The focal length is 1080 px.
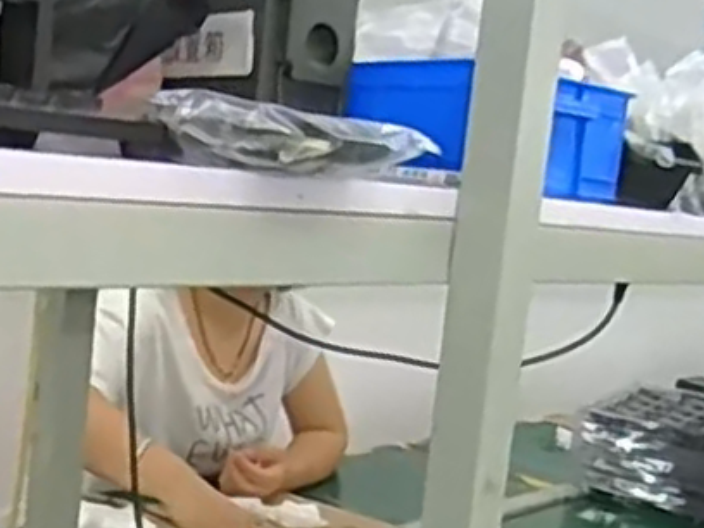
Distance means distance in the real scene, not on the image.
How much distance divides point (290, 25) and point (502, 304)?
23.8 centimetres

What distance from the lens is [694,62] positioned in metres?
1.223

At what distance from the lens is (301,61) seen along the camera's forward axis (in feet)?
2.451

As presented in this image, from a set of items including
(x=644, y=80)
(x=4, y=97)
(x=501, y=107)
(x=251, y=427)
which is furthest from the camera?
(x=251, y=427)

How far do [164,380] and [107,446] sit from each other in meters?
0.443

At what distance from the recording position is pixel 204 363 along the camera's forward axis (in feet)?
5.054

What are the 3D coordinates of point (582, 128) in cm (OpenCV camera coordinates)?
(16.7, -9.9, 82.8)

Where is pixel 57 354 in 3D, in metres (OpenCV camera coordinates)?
(-0.273, 0.084, 0.982)

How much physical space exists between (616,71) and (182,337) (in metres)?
0.683

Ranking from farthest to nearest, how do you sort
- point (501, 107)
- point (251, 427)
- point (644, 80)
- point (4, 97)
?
point (251, 427) → point (644, 80) → point (501, 107) → point (4, 97)

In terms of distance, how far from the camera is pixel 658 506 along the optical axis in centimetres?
177.1

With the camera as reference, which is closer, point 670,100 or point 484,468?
point 484,468

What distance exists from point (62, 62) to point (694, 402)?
1537mm

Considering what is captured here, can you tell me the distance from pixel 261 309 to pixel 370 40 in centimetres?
87.4

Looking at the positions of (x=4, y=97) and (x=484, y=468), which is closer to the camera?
(x=4, y=97)

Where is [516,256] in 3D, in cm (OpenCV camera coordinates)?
(10.0, -0.4, 68.7)

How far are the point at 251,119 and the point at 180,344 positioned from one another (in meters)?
0.955

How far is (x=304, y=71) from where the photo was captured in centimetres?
75.0

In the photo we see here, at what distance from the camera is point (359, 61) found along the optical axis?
0.795m

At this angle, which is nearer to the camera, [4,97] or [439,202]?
[4,97]

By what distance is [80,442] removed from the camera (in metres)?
0.993

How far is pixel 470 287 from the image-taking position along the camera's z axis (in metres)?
0.692

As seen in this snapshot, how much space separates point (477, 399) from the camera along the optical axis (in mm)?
689
